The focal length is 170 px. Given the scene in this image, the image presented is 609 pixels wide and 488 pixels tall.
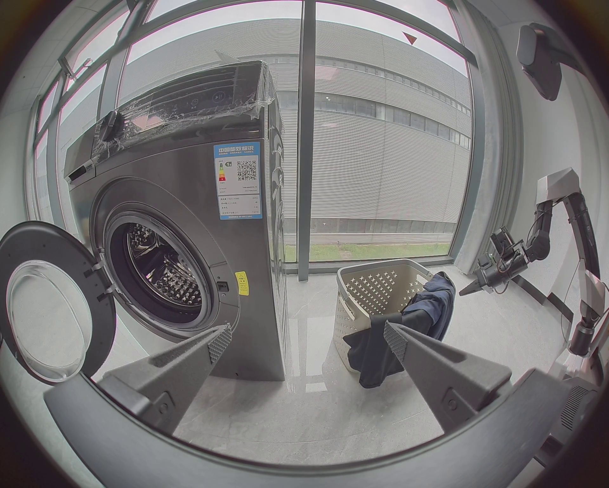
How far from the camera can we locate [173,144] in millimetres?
180

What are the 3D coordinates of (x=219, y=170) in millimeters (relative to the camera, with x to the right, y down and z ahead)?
(-118, -103, 205)

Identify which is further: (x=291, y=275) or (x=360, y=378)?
(x=291, y=275)

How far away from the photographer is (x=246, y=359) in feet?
1.320

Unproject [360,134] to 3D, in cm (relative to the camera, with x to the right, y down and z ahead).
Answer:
(34.8, -66.8, 87.0)

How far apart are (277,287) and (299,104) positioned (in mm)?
874

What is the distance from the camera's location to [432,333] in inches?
16.35

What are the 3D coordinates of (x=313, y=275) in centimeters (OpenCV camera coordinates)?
(6.5, 22.2, 114.2)

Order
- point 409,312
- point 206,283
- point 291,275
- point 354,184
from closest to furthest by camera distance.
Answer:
1. point 206,283
2. point 409,312
3. point 354,184
4. point 291,275

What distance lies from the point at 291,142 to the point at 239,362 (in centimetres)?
99.1

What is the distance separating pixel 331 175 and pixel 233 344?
97.4 cm

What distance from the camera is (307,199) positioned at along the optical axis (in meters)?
0.861

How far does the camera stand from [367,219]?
1109 millimetres

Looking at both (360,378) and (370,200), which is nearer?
(360,378)

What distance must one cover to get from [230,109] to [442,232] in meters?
1.704

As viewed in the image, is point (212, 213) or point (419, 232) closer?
point (212, 213)

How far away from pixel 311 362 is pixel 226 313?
17.85 inches

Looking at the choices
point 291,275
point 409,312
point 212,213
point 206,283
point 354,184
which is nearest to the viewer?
point 212,213

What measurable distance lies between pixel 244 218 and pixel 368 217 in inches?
40.41

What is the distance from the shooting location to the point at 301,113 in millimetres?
675

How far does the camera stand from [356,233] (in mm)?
1149

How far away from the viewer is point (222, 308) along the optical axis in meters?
0.319

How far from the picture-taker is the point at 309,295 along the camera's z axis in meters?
0.951
